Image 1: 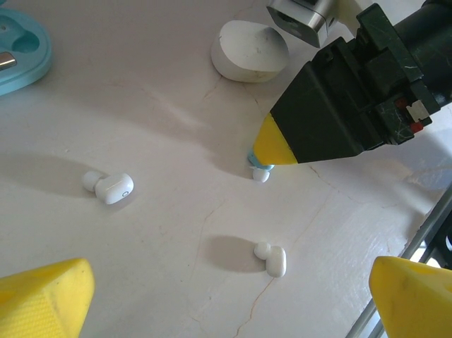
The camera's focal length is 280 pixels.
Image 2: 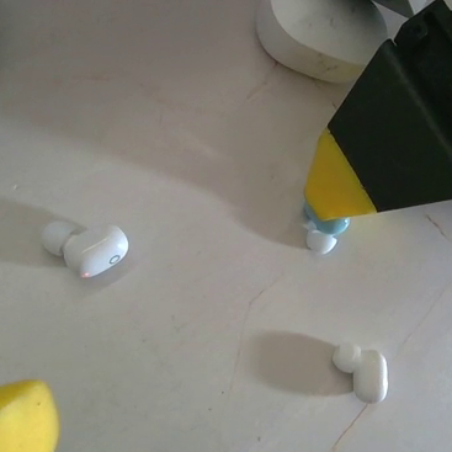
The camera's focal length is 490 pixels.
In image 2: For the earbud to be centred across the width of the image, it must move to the left.
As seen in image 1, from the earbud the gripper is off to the right.
